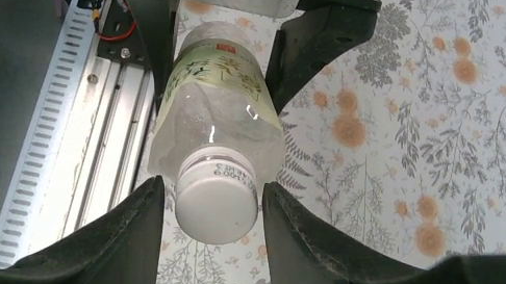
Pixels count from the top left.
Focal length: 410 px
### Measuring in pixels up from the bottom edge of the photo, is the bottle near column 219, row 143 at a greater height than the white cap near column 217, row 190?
Yes

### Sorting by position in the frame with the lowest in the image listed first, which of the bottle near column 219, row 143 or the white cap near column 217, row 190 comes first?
The white cap

